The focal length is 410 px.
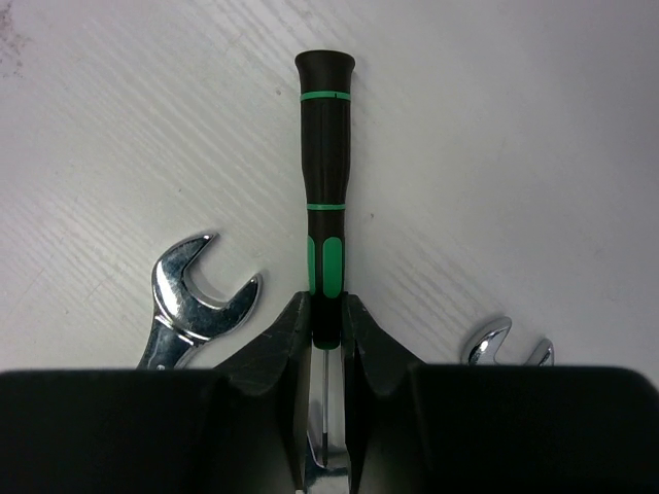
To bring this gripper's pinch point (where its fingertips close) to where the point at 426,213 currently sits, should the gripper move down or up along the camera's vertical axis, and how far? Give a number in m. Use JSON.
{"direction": "up", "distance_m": 0.032}

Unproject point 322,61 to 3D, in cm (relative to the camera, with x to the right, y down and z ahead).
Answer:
(-0.1, -5.6, 12.3)

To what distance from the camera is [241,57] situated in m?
0.136

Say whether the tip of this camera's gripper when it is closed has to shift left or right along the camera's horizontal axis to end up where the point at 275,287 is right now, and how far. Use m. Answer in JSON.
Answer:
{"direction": "left", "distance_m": 0.019}

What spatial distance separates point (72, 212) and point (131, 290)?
3.5cm

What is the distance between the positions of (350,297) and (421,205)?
4.2 cm

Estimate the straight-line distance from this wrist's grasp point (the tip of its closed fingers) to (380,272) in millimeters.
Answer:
23

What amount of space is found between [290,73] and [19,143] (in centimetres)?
10.0

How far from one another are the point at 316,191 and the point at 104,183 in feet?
0.255

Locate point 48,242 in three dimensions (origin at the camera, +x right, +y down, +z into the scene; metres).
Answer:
(-0.102, -0.001, 0.149)

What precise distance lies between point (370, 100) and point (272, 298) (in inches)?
3.09

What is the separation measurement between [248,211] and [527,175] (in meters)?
0.099

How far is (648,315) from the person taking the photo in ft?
0.490

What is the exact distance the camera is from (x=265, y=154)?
5.58 inches

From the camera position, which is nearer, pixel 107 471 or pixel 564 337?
pixel 107 471

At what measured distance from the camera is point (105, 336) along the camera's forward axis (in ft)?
0.507

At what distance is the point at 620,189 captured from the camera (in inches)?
5.58

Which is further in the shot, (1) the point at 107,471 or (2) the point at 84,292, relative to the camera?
(2) the point at 84,292

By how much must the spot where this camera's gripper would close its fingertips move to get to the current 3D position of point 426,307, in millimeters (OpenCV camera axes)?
(37, 2, 1)

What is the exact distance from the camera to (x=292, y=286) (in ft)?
0.491

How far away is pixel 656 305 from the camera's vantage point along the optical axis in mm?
149

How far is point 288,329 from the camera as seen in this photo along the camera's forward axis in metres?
0.103

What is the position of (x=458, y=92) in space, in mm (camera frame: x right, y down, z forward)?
(45, -52, 137)

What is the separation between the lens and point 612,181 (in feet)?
0.463
